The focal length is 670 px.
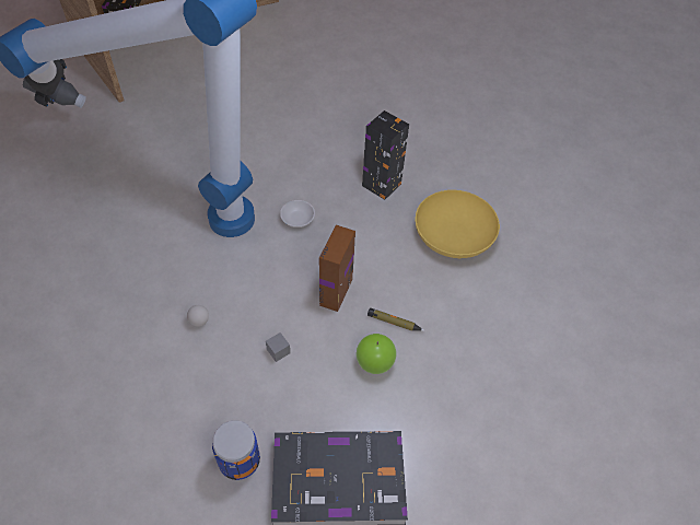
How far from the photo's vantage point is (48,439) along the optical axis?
3.927ft

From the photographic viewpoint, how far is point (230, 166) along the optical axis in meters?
1.321

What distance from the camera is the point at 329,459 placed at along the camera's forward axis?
1.157 meters

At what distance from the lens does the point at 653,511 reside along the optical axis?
1156mm

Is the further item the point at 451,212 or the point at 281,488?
the point at 451,212

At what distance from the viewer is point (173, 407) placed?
1.240 meters

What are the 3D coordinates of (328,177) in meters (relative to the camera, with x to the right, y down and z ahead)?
(-0.051, -0.201, 1.592)

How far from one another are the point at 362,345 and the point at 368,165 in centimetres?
45.1

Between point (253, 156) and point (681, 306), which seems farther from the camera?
point (253, 156)

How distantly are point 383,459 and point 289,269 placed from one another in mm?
464

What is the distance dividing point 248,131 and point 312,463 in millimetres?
871

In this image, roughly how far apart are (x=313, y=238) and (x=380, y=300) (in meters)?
0.213

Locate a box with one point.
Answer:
[384, 154]

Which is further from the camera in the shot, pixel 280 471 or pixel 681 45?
pixel 681 45

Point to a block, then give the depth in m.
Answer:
(278, 347), 1.282 m

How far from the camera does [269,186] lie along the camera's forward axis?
61.81 inches

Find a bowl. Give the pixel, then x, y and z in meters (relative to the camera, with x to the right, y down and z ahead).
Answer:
(298, 213), at (-0.118, -0.110, 1.518)

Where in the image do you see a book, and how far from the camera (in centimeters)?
[338, 478], 113.9 centimeters

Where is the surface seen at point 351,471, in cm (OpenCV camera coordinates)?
(0.3, 35.8, 114.6)

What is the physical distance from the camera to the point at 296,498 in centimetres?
111.7

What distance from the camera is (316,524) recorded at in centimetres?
111.6
